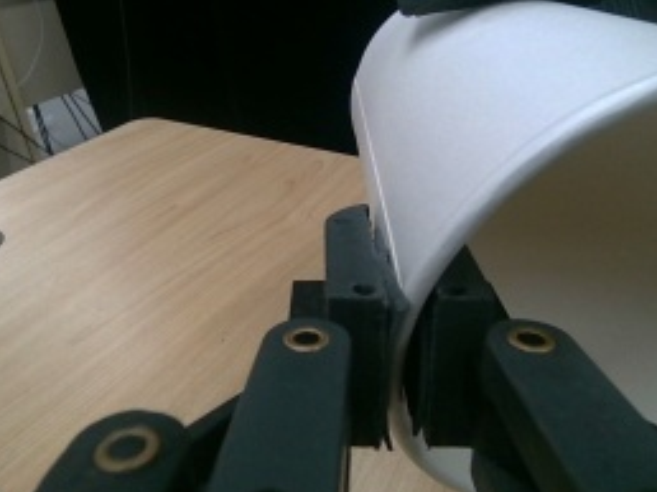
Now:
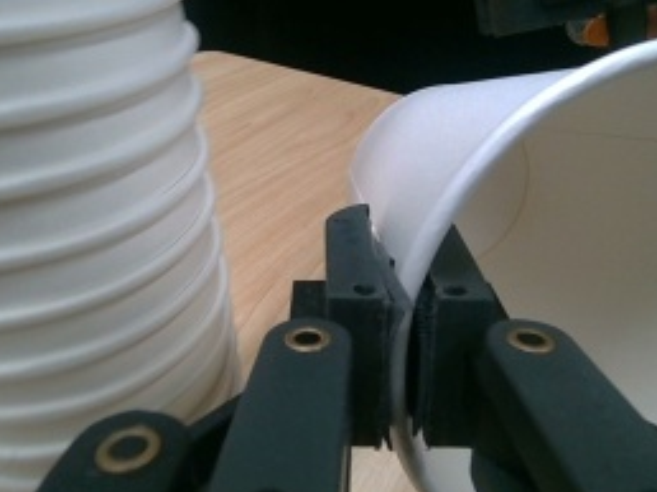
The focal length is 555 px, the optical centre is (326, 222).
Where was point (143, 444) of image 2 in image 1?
on the gripper
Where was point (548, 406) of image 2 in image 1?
on the gripper
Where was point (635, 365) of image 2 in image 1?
out of view
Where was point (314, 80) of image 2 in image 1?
[254, 144]
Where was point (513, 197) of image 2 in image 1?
hidden
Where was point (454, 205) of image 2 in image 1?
moved
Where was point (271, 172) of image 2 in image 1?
[192, 267]
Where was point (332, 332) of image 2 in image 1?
on the gripper
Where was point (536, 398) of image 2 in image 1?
on the gripper
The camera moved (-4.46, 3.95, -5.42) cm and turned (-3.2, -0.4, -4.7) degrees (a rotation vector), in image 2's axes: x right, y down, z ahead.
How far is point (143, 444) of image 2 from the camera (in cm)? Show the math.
In image 1: it moves with the camera, so can't triangulate
Depth ≈ 6.0 cm
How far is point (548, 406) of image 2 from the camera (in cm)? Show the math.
In image 1: it moves with the camera, so can't triangulate
Depth ≈ 6.0 cm
